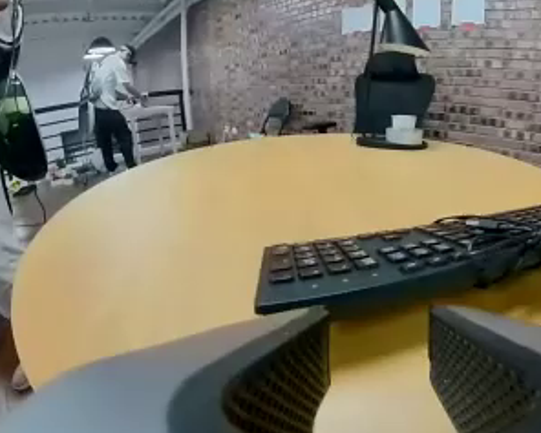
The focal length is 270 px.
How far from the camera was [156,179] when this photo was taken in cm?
61.1

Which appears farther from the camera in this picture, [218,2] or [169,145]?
[169,145]

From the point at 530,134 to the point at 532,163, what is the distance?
0.18 metres

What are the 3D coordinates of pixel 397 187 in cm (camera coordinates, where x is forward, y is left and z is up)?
(42.6, -20.9, 4.7)

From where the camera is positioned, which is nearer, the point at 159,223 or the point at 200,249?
the point at 200,249

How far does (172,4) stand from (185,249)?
17.747 feet

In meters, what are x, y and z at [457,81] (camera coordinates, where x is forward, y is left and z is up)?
(1.314, -1.124, 0.855)

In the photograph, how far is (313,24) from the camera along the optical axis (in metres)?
2.14

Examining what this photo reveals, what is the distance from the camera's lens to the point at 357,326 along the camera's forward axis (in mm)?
190

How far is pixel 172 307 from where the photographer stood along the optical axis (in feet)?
0.80

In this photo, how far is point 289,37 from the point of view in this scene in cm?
242.8

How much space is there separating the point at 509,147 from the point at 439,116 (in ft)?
1.69

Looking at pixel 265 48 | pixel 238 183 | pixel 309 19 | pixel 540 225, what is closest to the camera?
pixel 540 225

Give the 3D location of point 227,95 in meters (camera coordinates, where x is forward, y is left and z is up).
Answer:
(3.712, 0.653, 1.609)

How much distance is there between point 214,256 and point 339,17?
2.37 m

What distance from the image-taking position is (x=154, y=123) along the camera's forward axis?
4.18 meters

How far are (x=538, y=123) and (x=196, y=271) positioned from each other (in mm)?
1779

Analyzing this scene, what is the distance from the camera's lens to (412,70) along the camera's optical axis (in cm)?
122.5

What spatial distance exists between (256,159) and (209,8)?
4139 millimetres

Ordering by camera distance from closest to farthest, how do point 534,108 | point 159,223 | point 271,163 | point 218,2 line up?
point 159,223 → point 271,163 → point 534,108 → point 218,2

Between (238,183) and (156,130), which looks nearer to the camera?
(238,183)

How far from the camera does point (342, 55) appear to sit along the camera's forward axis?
78.53 inches

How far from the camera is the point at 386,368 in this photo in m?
0.15
